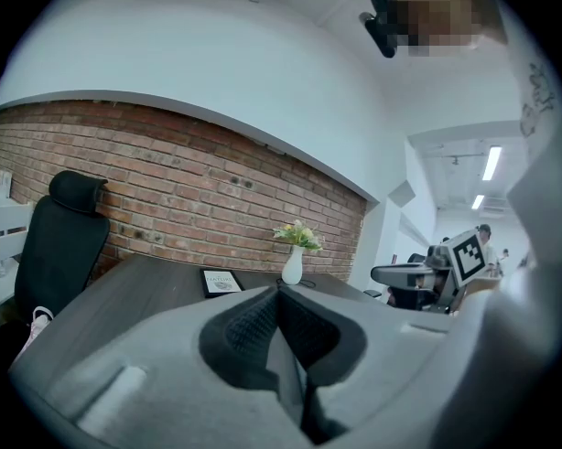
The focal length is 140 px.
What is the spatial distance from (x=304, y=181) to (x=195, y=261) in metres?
0.752

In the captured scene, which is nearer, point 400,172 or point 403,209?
point 400,172

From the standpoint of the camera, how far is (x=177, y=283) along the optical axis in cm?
39.7

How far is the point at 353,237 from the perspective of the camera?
3.707 ft

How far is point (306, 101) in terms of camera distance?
595 mm

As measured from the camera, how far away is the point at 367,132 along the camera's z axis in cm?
84.9

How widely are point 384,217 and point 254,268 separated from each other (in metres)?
1.095

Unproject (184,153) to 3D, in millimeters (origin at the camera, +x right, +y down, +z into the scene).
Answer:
(-443, -326, 510)

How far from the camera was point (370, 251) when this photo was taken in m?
1.064

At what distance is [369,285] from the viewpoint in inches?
40.12

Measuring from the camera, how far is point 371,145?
2.907 ft

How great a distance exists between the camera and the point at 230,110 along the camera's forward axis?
0.450 m

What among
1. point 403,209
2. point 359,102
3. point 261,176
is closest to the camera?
point 261,176

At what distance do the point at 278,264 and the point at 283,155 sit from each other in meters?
0.645

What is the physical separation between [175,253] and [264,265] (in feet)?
1.538

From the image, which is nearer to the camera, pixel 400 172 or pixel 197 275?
pixel 197 275

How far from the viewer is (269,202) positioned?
0.736m

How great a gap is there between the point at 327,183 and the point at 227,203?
2.201 feet

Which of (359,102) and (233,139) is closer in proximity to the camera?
(233,139)

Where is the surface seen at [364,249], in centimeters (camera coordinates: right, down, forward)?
(74.1, 22.3, 111.1)

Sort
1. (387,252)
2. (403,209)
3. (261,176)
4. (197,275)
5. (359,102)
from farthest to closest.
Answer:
(403,209) > (387,252) > (359,102) > (261,176) > (197,275)

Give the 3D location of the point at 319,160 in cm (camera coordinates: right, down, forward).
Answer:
(21.0, -34.5, 68.7)

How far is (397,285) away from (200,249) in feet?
2.332
